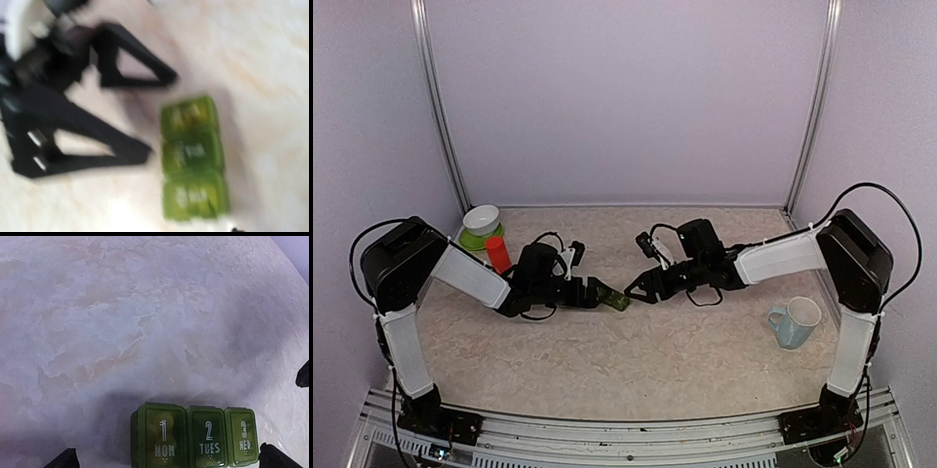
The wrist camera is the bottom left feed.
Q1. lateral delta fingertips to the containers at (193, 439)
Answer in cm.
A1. right by 1.4 centimetres

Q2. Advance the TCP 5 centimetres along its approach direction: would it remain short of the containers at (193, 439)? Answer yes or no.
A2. no

